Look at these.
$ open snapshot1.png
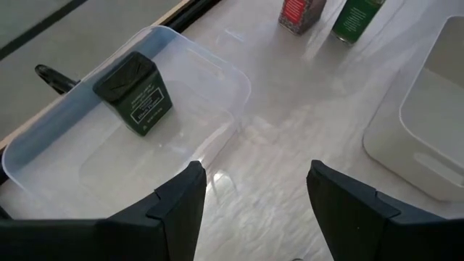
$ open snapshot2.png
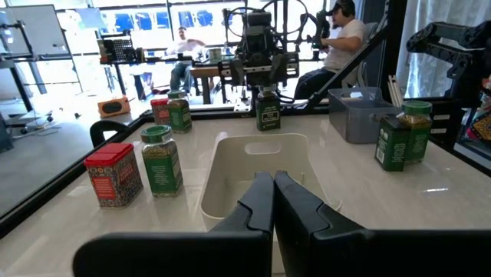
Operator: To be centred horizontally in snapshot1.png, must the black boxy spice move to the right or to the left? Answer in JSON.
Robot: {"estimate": "right"}
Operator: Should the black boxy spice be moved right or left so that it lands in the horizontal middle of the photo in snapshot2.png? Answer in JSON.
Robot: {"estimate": "left"}
